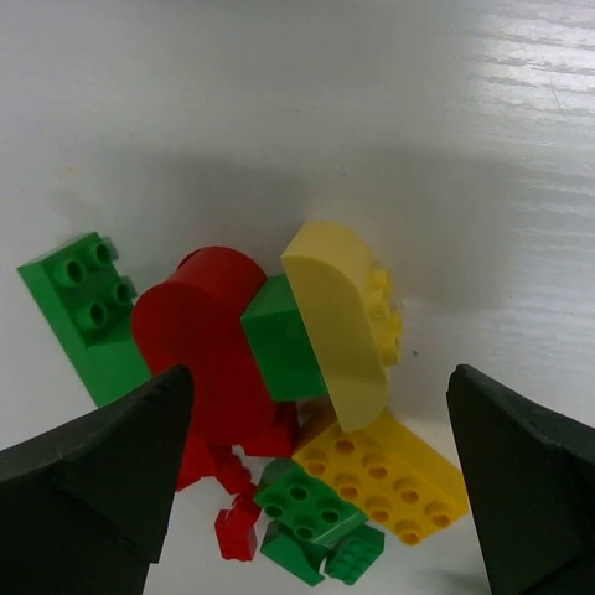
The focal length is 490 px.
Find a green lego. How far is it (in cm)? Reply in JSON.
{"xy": [76, 285], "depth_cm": 15.7}
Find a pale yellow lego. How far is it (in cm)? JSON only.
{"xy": [340, 285], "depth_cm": 13.4}
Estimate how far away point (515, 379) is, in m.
0.173
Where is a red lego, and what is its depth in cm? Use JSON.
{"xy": [186, 319], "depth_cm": 14.7}
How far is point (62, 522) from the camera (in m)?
0.074
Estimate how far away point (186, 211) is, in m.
0.165
